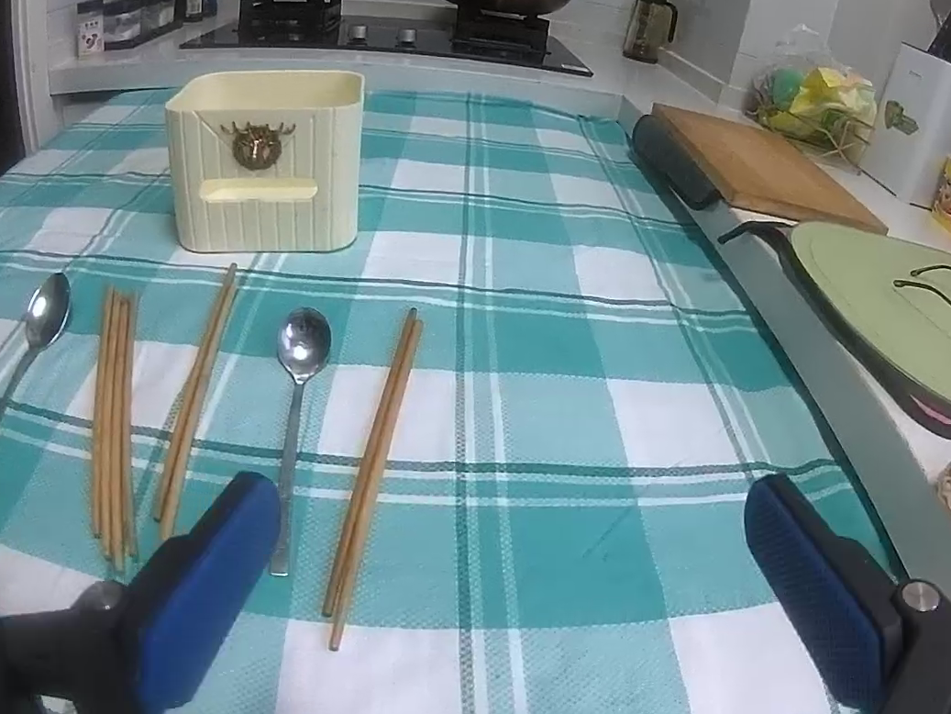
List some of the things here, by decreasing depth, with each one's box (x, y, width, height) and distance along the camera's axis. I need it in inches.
wooden cutting board: [653, 105, 235, 129], 22.3 in
cream utensil holder box: [165, 70, 199, 183], 14.9 in
metal spoon: [270, 307, 61, 269], 13.0 in
wooden chopstick: [328, 312, 94, 340], 11.7 in
wooden chopstick: [160, 264, 77, 276], 10.7 in

